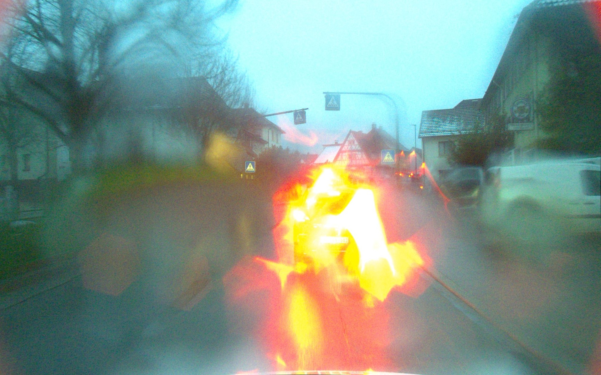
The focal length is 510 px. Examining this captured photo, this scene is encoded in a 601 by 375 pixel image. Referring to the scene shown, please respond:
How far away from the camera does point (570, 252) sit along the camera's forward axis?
10.4 metres

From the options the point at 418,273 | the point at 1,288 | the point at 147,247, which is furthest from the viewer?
the point at 147,247

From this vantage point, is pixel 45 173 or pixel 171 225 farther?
pixel 45 173

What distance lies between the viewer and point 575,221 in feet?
36.2

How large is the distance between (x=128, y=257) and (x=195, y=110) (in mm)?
19403

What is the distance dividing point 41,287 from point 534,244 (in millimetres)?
9678

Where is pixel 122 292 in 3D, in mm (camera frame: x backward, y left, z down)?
(-7115, 2579, 1449)

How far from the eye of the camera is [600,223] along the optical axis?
1097 centimetres

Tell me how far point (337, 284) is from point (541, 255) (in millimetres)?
5054

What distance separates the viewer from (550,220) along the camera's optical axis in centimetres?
1112

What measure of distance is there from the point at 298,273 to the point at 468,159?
21.1 metres

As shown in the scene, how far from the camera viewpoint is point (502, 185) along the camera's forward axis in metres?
11.3

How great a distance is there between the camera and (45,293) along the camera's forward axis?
6950mm

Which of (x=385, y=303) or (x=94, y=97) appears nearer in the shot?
(x=385, y=303)

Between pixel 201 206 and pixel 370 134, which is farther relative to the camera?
pixel 370 134

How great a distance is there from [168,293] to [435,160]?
46891 mm

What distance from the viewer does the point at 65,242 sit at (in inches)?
375

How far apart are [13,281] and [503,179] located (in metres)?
9.68

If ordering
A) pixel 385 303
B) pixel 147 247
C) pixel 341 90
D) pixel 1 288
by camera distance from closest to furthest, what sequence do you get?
pixel 385 303, pixel 1 288, pixel 147 247, pixel 341 90

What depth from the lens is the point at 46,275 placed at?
8.34 meters

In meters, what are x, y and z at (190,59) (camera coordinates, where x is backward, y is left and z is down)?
(-13.28, 3.01, -3.14)

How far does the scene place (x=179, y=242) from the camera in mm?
13150

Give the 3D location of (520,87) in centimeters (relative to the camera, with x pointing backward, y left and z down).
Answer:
(-2568, -1094, -468)
